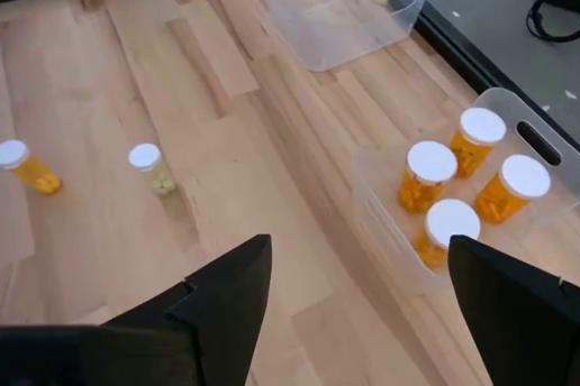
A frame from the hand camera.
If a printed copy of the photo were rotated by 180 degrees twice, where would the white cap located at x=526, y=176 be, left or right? Right.
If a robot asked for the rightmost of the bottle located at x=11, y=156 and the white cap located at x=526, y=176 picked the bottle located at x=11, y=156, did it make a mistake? Yes.
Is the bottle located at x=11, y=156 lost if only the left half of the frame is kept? No.
